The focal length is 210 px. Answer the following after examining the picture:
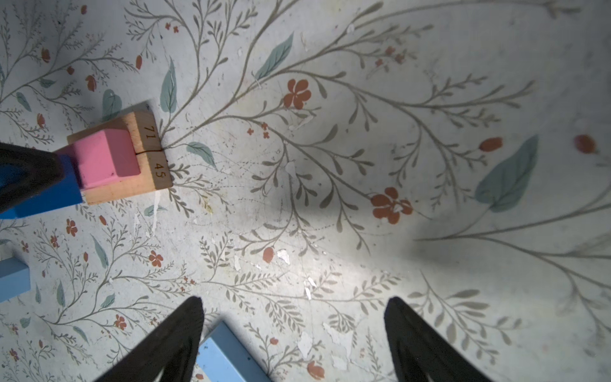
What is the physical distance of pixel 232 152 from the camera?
0.138m

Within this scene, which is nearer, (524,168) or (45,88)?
(524,168)

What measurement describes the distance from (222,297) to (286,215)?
81 millimetres

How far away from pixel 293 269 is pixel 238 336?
0.073m

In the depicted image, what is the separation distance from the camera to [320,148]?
12.0 cm

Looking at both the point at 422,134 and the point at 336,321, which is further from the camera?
the point at 336,321

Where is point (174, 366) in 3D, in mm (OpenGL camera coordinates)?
(-43, -61, -77)

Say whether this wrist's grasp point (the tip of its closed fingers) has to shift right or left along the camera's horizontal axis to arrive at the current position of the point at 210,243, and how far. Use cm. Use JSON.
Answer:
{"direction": "left", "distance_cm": 5.9}

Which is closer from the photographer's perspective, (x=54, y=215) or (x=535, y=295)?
(x=535, y=295)

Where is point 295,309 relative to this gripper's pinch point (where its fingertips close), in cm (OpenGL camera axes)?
(0.2, -2.5, -4.7)

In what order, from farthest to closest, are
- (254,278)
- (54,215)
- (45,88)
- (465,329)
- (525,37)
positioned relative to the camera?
1. (54,215)
2. (45,88)
3. (254,278)
4. (465,329)
5. (525,37)

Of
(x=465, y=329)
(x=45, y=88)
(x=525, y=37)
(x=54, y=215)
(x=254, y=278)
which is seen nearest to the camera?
(x=525, y=37)

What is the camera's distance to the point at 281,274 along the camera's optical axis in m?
0.140

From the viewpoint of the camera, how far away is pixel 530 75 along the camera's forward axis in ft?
0.290

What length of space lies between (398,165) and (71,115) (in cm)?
25.4

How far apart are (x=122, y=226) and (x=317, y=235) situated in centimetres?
16.7

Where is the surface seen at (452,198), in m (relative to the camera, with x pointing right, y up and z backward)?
(0.077, -0.006, -0.104)

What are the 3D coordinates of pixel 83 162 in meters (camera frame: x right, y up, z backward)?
(-0.136, 0.014, -0.139)

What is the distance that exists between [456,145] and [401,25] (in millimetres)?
58

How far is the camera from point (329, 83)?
11.3 centimetres

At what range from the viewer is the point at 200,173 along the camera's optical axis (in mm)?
148

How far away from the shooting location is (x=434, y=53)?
0.318 feet

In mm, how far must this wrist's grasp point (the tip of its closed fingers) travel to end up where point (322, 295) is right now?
45

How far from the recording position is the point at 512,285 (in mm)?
102

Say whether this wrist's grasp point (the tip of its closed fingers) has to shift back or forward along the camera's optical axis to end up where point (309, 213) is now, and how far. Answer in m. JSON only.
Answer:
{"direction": "forward", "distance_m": 0.033}

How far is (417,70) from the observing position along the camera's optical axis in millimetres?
100

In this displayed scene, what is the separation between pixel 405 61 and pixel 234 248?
0.467 feet
